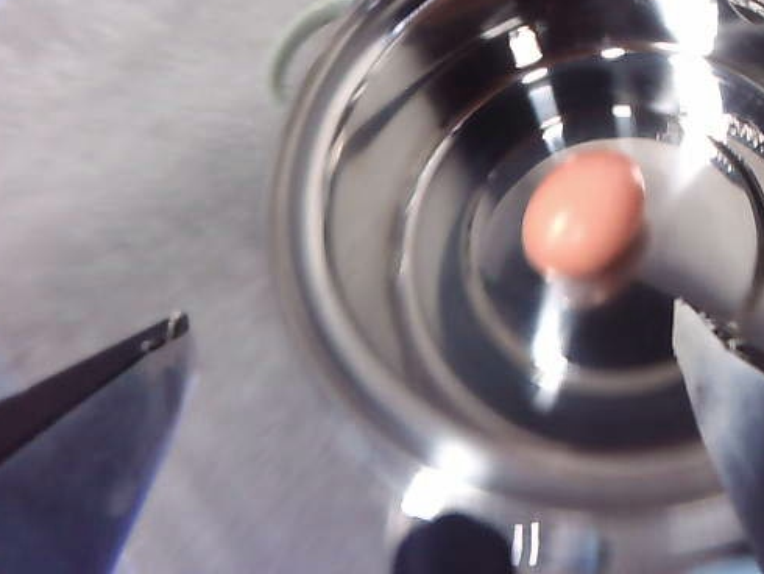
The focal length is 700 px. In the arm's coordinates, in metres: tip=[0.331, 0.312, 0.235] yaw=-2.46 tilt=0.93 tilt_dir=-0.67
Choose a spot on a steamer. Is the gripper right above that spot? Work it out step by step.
Steamer: at (385, 184)
Where the gripper would land: (524, 434)
Offset right in the picture ~ -0.059 m
Offset up in the picture ~ 0.113 m
Picture right, in the arm's axes = (cos(yaw), sin(yaw)) = (cos(-2.46), sin(-2.46)) = (-0.777, -0.630)
Picture up, in the arm's axes = (-sin(yaw), cos(yaw)) = (0.630, -0.777)
Move = offset right * picture right + offset up * picture up = -0.059 * (-0.777, -0.630) + 0.113 * (0.630, -0.777) = (0.117, -0.051) m
Goal = tip + move = (0.331, 0.312) + (0.117, -0.051) = (0.448, 0.261) m
Length of the move = sqrt(0.117**2 + (-0.051)**2) = 0.128 m
Lined up (within 0.02 m)? 0.128 >= 0.02, so no
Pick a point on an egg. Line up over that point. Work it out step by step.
Egg: at (585, 217)
Where the gripper would land: (524, 434)
Offset right in the picture ~ 0.023 m
Offset up in the picture ~ 0.087 m
Picture right, in the arm's axes = (cos(yaw), sin(yaw)) = (cos(-2.46), sin(-2.46)) = (-0.777, -0.630)
Picture up, in the arm's axes = (-sin(yaw), cos(yaw)) = (0.630, -0.777)
Move = offset right * picture right + offset up * picture up = 0.023 * (-0.777, -0.630) + 0.087 * (0.630, -0.777) = (0.037, -0.082) m
Goal = tip + move = (0.331, 0.312) + (0.037, -0.082) = (0.368, 0.230) m
Length of the move = sqrt(0.037**2 + (-0.082)**2) = 0.090 m
Lined up already (within 0.02 m)? 0.090 >= 0.02, so no
